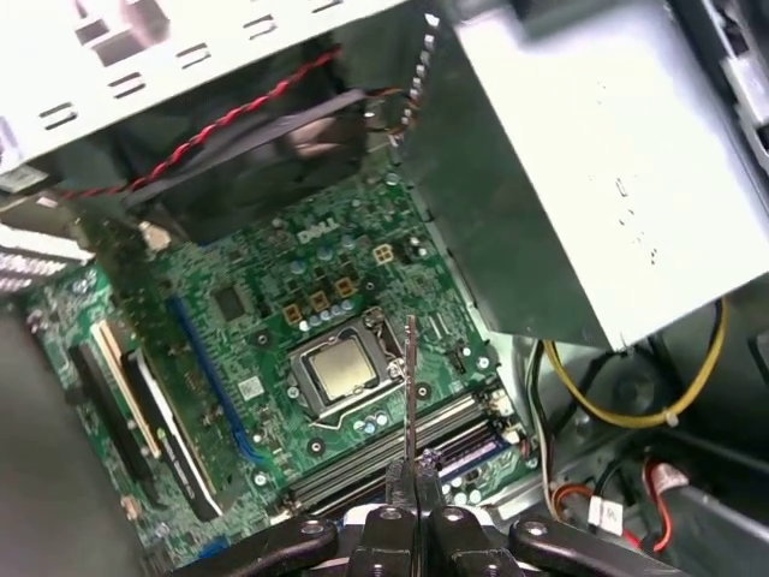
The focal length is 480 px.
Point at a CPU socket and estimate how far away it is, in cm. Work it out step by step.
Position in the image: (340, 367)
Edges: (300, 389), (396, 340)
Size in pixels = sqrt((396 - 300)^2 + (389 - 340)^2) = 108 px
Real size ≈ 6.7 cm
Depth = focal length * real size / size in pixels = 480 * 6.7 / 108 = 29.8 cm
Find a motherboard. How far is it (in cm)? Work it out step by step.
Position in the image: (228, 369)
Edges: (72, 405), (470, 318)
Size in pixels = sqrt((470 - 72)^2 + (405 - 318)^2) = 407 px
Real size ≈ 25.1 cm
Depth = focal length * real size / size in pixels = 480 * 25.1 / 407 = 29.6 cm
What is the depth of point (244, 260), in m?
0.299
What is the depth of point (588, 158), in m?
0.170
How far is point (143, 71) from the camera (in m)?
0.143
